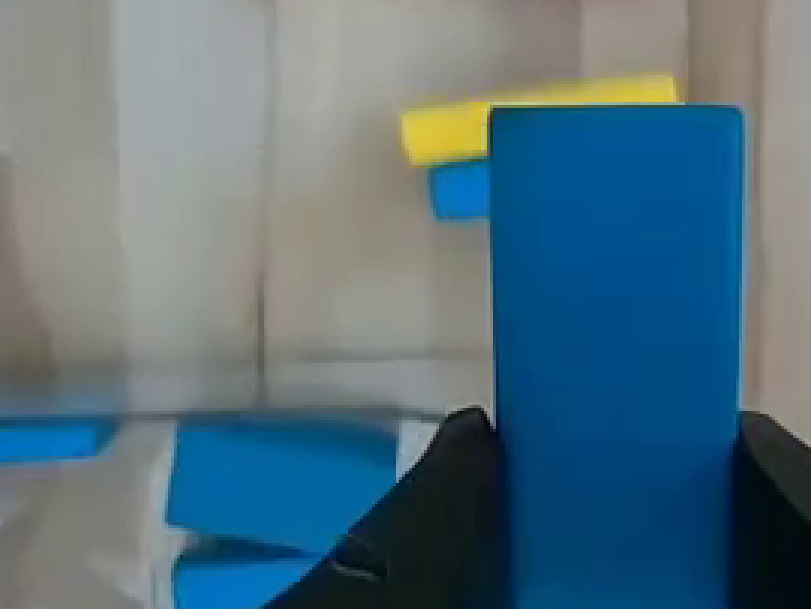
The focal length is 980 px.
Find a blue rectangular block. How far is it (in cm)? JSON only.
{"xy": [617, 427], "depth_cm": 9.3}
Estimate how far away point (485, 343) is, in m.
0.301
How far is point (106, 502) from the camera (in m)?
0.299
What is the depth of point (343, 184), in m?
0.289
